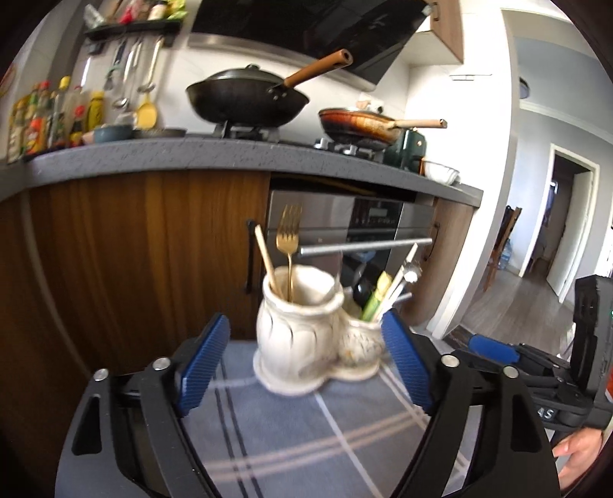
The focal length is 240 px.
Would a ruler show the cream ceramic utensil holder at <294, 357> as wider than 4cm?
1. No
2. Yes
2

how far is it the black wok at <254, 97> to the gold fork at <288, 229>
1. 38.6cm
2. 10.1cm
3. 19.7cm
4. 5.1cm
1

